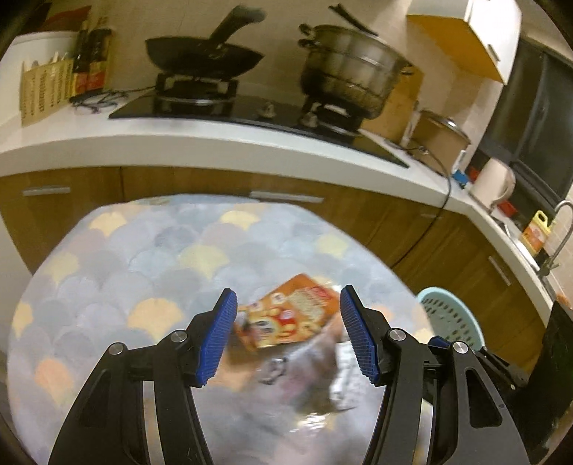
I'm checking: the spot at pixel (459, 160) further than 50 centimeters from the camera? yes
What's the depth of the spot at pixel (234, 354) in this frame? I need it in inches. 7.4 inches
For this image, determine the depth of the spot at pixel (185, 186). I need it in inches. 13.3 inches
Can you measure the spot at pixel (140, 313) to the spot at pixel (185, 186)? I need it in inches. 8.7 inches
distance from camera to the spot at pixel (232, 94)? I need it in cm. 51.2 centimeters
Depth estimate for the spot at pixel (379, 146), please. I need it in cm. 60.6 centimeters
